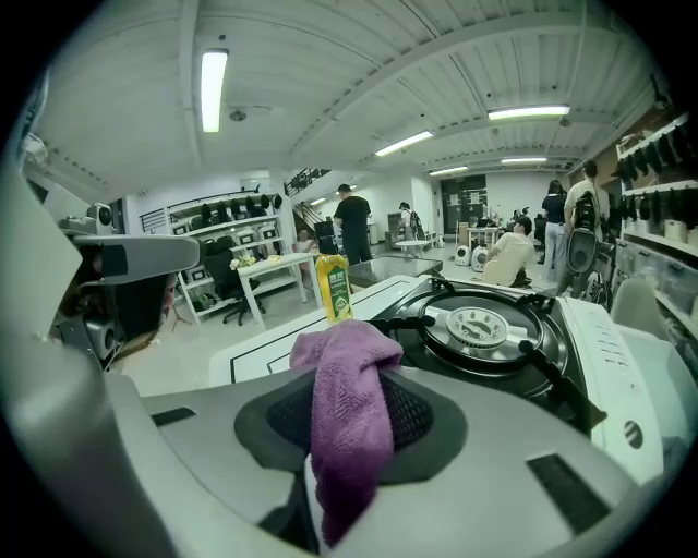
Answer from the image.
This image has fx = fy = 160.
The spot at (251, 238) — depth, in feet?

8.5 ft

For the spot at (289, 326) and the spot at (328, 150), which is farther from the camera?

the spot at (328, 150)

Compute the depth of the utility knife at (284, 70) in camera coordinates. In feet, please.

not visible

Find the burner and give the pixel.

(481, 327)

